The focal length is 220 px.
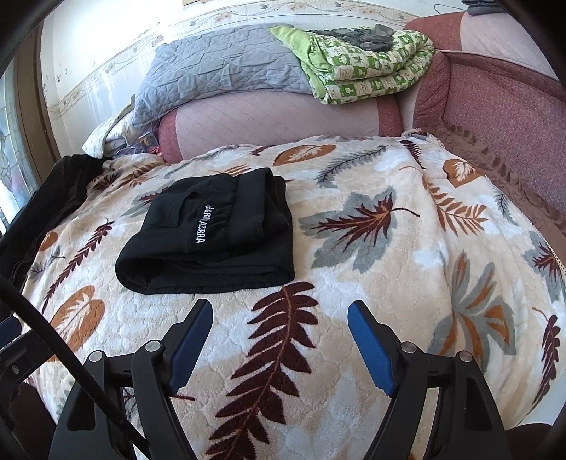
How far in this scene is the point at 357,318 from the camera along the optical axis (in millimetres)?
103

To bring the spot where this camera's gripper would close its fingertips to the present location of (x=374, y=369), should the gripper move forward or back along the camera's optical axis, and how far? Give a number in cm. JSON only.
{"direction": "back", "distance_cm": 5.4}

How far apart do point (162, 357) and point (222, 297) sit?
13.0cm

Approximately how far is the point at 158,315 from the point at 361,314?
184mm

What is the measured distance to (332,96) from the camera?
45.8 centimetres

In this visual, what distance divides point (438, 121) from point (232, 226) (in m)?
0.747

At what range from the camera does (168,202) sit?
0.239 metres

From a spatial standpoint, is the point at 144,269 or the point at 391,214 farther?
the point at 391,214

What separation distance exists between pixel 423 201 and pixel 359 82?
16.51 inches

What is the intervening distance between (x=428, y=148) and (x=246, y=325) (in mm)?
588

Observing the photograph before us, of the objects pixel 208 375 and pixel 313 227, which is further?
pixel 313 227

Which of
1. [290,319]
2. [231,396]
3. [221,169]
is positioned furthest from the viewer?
[221,169]

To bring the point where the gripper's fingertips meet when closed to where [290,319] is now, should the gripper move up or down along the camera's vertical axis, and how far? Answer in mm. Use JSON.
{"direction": "down", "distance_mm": 26}

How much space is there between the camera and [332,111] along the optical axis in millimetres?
528

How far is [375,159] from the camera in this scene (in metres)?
0.387

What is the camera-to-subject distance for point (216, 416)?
0.111 metres

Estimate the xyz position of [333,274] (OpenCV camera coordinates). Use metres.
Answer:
(0.052, 0.029, 0.201)

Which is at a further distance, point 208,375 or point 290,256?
point 290,256

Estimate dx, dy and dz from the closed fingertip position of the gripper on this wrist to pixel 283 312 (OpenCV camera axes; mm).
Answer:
(2, 21, 48)

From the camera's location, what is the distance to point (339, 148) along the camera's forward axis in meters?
0.456

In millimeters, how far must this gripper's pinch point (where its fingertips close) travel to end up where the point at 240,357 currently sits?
61

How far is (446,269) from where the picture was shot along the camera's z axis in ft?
0.537

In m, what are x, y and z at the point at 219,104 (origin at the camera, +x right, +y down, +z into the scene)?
(-0.178, -0.417, 0.539)

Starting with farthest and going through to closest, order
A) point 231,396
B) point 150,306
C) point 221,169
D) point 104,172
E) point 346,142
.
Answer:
point 104,172
point 346,142
point 221,169
point 150,306
point 231,396

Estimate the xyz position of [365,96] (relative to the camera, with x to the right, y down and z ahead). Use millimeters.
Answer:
(235, -405, 460)

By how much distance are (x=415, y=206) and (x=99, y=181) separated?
843mm

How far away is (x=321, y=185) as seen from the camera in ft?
1.091
